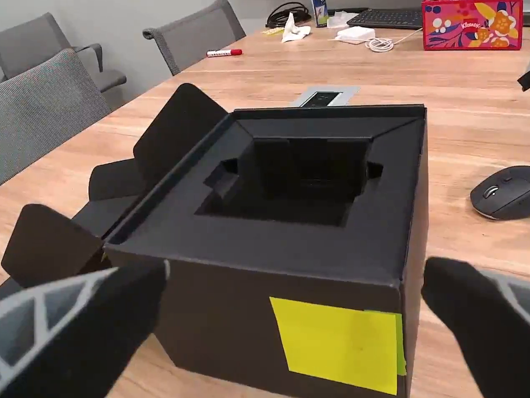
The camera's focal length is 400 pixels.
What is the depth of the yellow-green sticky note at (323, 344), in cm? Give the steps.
Physical size ≈ 8.0 cm
Edge pixels: (280, 339), (404, 355)
Size in pixels = sqrt((404 - 280)^2 + (355 - 339)^2) = 125 px
Depth = focal length * physical size / size in pixels = 400 * 8.0 / 125 = 25.6 cm
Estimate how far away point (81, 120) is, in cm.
101.0
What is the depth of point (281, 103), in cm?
85.9
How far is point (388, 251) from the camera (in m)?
0.237
